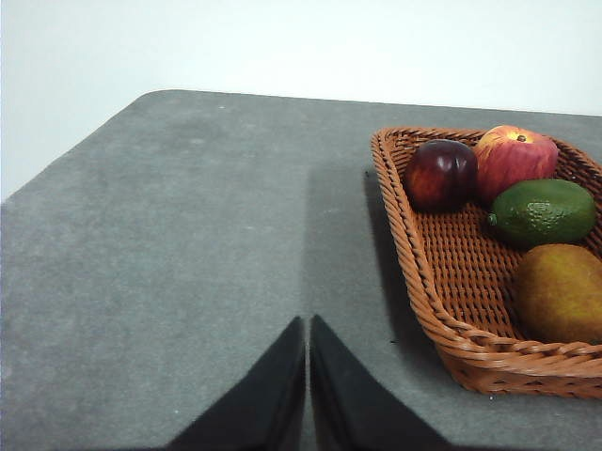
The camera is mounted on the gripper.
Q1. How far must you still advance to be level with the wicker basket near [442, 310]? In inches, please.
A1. The wicker basket near [442, 310]: 3.1 in.

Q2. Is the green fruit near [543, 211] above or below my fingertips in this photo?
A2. The green fruit near [543, 211] appears above the fingertips in the photo.

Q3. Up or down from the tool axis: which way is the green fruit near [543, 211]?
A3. The gripper should go down.

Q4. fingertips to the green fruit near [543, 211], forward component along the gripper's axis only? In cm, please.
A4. 19.8 cm.

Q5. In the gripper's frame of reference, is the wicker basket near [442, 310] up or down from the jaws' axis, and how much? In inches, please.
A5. Move 1.7 in down.

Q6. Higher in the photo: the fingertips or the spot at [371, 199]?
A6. In the photo, the spot at [371, 199] appears higher than the fingertips.

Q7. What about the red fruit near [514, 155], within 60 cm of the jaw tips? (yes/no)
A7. Yes.

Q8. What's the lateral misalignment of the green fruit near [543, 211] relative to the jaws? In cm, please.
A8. Close to 17.4 cm right.

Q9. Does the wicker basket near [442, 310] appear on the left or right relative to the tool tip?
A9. I'd say right.

